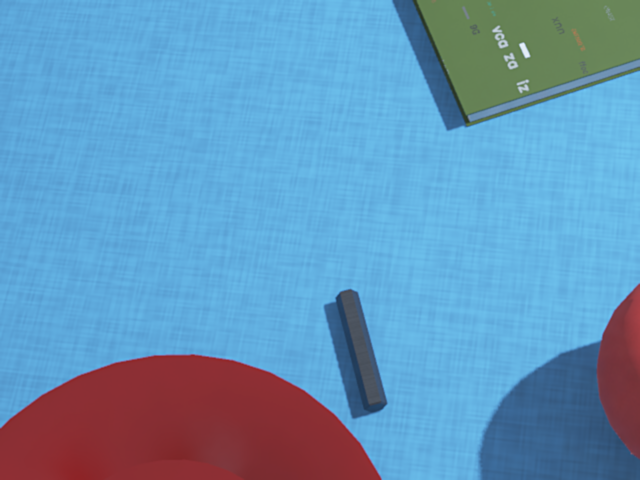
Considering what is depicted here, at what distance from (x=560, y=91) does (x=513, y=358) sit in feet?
0.40

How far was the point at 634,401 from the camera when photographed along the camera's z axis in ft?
1.76

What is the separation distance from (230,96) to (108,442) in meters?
0.16

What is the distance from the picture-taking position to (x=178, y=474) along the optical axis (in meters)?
0.60

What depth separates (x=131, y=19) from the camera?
0.70 metres

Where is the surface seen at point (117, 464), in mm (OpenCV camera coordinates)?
(-76, 84, 601)

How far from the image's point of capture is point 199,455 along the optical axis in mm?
599

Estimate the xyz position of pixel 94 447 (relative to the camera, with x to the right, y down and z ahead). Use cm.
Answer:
(-8.5, 7.8, 60.1)

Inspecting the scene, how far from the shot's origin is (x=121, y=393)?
60.5cm

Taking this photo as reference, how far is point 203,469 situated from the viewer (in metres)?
0.60

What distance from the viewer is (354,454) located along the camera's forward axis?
0.58 metres

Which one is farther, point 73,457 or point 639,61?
point 639,61

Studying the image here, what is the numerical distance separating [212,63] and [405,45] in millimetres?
83

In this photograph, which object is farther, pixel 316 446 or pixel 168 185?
pixel 168 185

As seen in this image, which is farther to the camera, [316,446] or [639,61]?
[639,61]

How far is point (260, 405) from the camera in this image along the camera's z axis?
1.958 feet

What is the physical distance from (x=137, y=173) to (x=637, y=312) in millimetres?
227

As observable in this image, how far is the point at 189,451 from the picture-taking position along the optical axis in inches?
23.62

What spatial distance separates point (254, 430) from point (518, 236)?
0.13 meters

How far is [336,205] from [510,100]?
83mm

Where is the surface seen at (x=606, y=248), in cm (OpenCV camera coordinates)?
(11.2, 0.3, 62.7)
